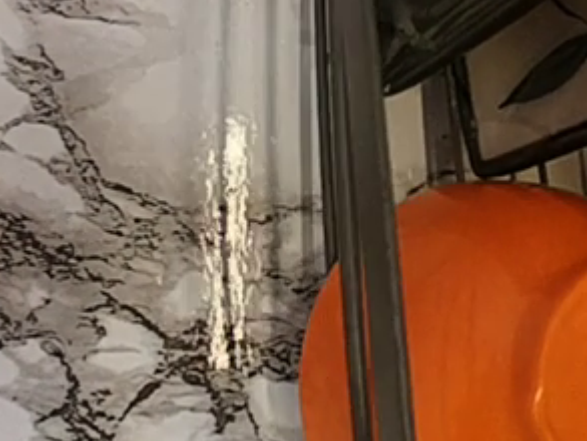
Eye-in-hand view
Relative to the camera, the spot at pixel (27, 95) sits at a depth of 7.2 in.
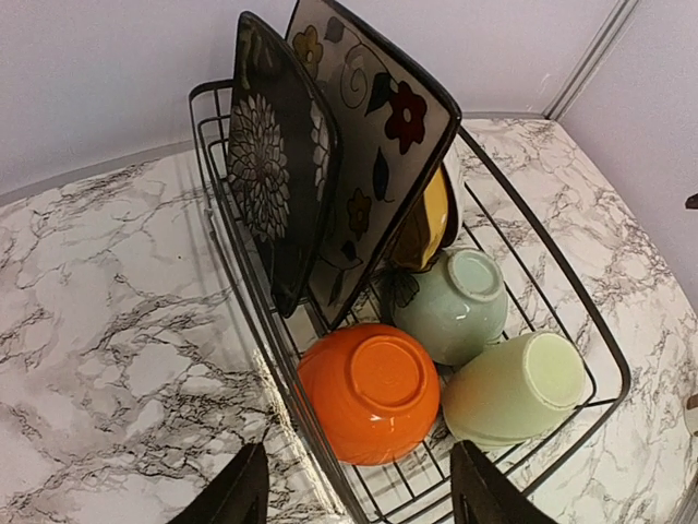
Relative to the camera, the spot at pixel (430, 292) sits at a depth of 11.8 in.
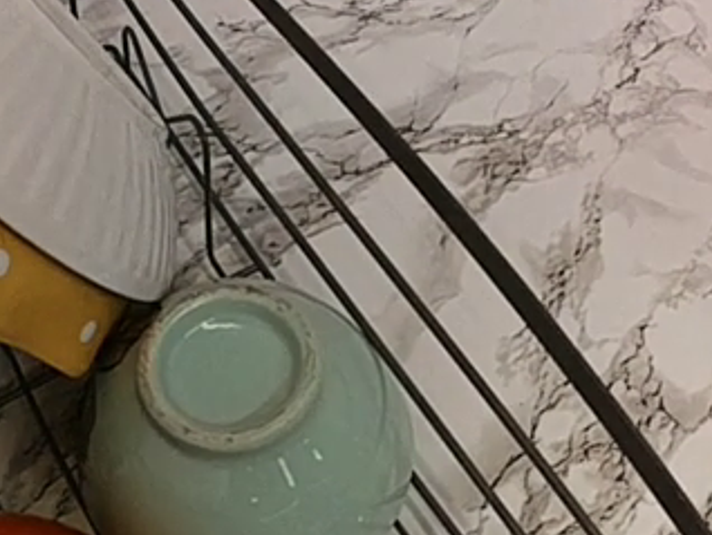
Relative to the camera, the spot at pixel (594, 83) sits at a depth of 16.7 in.
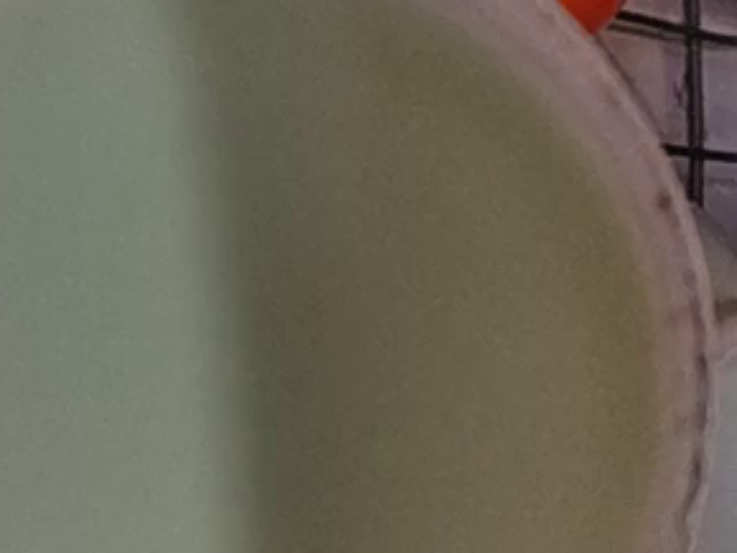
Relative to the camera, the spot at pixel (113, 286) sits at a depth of 2.7 in.
